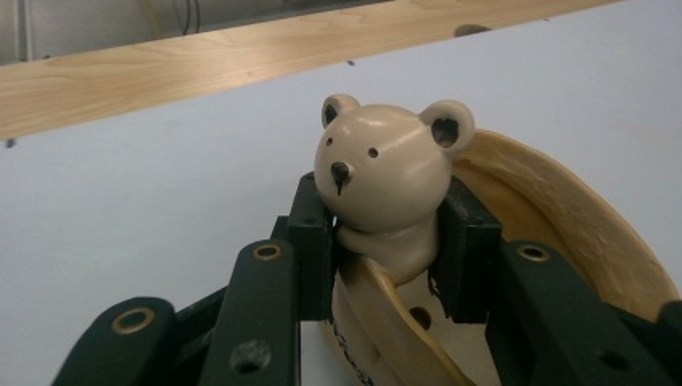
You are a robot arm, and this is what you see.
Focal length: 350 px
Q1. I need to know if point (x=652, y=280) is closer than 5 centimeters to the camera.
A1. no

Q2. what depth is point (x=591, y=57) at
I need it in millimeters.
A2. approximately 281 millimeters

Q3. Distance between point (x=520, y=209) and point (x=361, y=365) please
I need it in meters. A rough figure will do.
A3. approximately 0.06 meters

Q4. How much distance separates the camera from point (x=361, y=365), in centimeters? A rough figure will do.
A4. approximately 9 centimeters

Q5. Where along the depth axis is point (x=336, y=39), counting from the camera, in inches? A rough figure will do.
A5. approximately 12 inches

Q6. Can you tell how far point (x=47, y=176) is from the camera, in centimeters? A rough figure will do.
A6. approximately 17 centimeters

